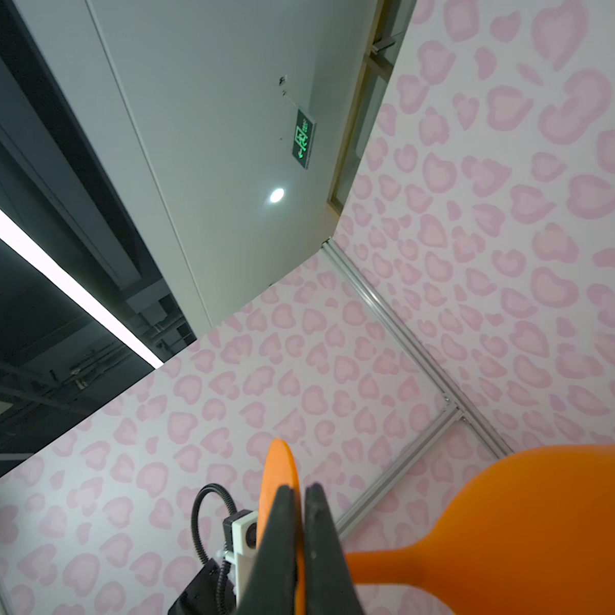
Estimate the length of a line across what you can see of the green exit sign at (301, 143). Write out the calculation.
Real span ≈ 26.5 cm
Opposite edges: (299, 162), (306, 116)
Span in pixels = √((306 − 299)² + (162 − 116)²) = 47 px
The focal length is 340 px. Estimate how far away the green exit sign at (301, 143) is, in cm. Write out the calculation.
Distance = focal length × real span ÷ span in pixels = 340 × 26.5 ÷ 47 = 191.7 cm
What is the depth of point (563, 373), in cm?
62.4
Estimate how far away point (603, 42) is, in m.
0.376
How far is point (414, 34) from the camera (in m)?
0.537
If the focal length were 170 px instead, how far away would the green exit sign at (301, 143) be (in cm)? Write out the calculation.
Distance = focal length × real span ÷ span in pixels = 170 × 26.5 ÷ 47 = 95.9 cm
